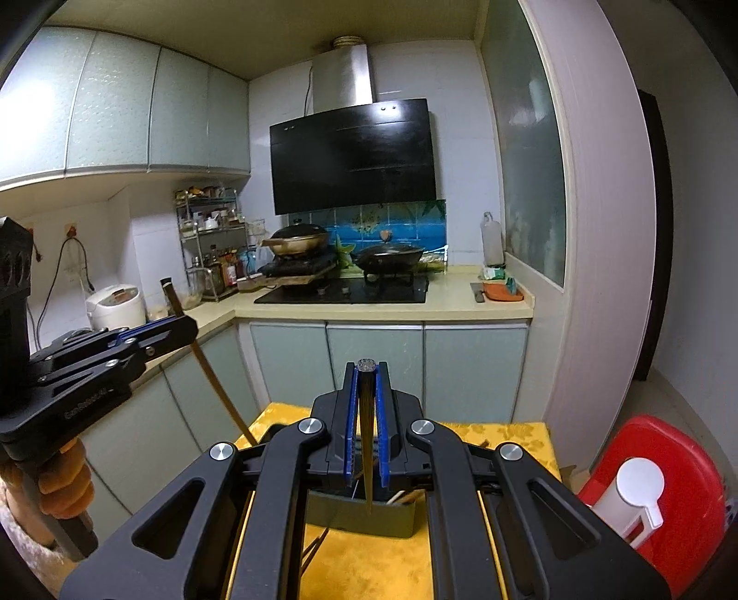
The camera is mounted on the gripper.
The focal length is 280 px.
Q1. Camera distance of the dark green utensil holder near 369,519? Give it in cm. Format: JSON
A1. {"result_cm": 29.9}

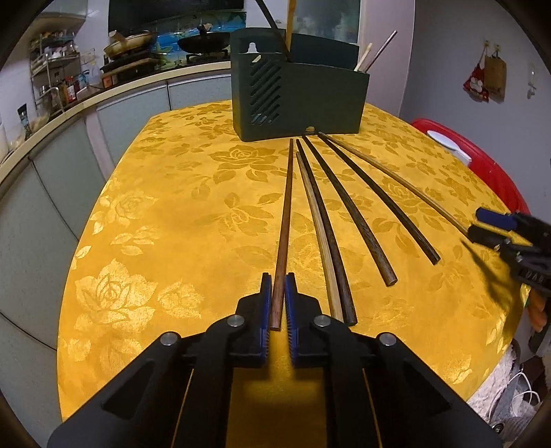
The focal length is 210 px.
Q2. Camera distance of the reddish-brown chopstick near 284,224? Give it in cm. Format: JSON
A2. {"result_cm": 16.8}

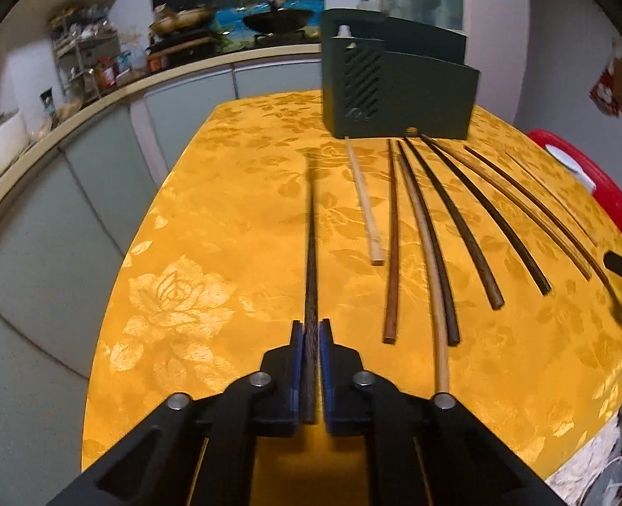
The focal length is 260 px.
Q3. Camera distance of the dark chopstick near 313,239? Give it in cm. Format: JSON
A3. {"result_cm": 17.5}

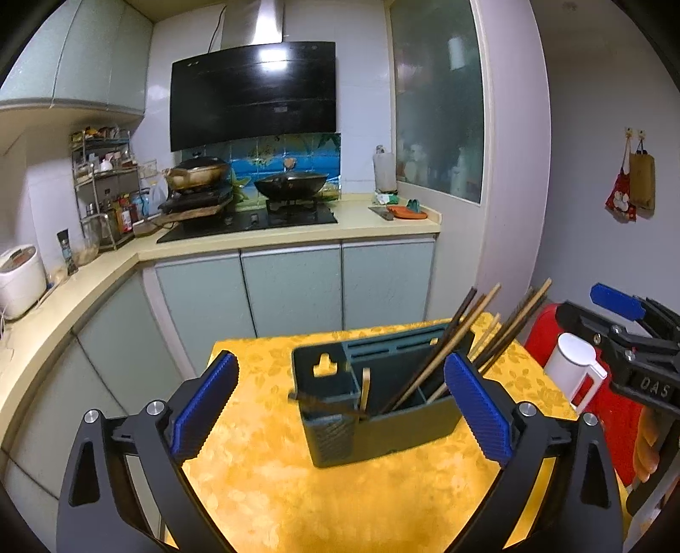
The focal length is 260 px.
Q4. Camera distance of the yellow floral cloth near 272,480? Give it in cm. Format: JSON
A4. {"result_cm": 26.1}

